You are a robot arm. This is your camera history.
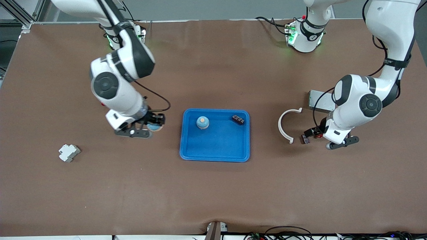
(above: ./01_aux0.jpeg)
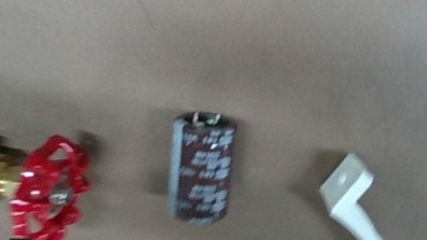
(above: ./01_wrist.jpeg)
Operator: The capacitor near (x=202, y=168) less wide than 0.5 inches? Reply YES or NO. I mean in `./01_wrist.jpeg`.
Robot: NO.
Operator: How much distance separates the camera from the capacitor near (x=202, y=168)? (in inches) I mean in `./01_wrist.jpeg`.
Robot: About 8.6 inches.
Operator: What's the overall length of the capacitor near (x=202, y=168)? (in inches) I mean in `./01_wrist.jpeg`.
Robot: Maybe 2.1 inches.
